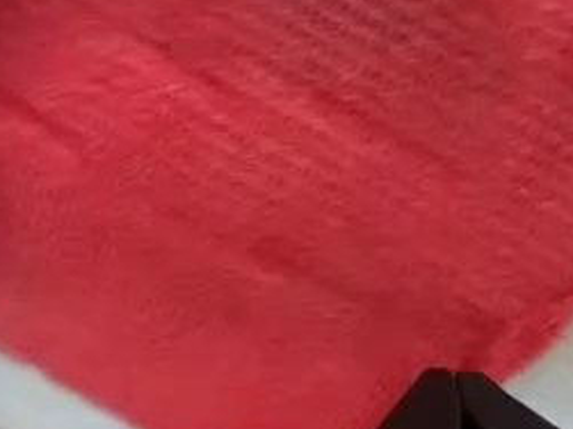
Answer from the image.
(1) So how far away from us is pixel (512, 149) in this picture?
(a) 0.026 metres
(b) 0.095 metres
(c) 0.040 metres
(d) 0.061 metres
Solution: b
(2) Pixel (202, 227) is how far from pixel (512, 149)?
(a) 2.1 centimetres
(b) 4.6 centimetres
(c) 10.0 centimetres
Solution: b
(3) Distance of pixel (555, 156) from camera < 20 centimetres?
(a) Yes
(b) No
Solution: a
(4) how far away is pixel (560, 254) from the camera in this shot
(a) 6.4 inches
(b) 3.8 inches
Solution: b
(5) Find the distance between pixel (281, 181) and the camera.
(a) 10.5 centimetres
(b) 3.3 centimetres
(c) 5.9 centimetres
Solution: a
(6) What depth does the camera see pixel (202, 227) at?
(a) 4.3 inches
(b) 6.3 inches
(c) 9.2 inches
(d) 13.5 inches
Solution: a
